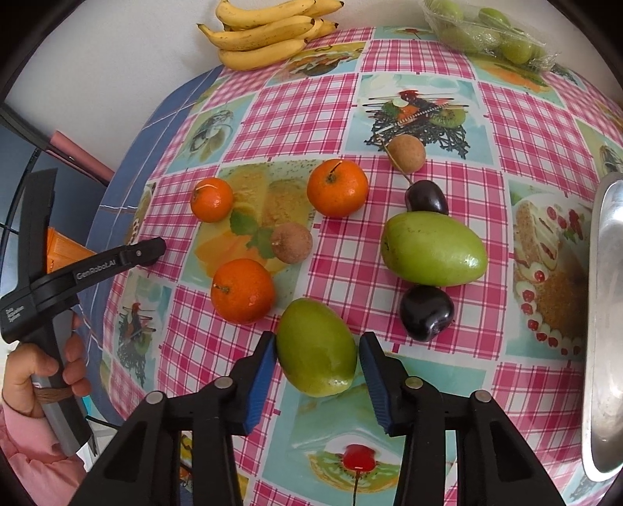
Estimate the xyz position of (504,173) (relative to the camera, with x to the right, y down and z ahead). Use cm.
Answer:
(13.3, -7.1, 11.8)

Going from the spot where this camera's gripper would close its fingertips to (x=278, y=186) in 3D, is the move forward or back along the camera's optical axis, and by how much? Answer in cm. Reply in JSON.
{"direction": "forward", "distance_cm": 4.9}

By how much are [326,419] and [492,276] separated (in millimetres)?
128

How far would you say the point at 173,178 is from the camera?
24.4 centimetres

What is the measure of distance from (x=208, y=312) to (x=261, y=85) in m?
0.289

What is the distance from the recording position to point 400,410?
65 millimetres

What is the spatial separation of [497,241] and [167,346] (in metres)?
0.267

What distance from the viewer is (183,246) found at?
20.3 cm

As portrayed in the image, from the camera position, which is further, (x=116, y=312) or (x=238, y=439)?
(x=116, y=312)

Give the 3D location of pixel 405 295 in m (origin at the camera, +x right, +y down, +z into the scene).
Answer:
(0.045, 0.010, 0.114)

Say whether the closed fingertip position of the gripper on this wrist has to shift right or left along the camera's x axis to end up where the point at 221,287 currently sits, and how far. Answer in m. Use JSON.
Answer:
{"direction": "left", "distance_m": 0.055}

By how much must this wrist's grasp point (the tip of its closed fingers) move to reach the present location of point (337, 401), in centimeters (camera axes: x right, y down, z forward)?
(1.2, 3.7, -0.5)

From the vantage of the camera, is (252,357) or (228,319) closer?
(252,357)

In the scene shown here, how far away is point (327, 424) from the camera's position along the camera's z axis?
122 millimetres

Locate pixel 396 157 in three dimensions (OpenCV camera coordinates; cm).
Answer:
(5.1, -7.3, 13.1)

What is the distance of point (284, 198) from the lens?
0.173 metres

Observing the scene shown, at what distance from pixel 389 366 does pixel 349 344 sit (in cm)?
2.6

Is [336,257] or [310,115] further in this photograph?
[310,115]

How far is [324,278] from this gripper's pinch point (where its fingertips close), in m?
0.038

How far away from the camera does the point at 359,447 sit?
111 mm

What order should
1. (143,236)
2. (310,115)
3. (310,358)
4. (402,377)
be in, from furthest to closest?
(143,236)
(310,115)
(310,358)
(402,377)

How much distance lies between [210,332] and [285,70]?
1.084 feet

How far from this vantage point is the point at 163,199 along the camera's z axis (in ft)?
0.795

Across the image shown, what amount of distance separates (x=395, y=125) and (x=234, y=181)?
147 millimetres

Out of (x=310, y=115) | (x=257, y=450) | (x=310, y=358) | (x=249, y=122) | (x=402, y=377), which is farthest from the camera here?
(x=249, y=122)

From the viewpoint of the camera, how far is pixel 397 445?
0.342ft

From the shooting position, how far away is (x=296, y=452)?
122 mm
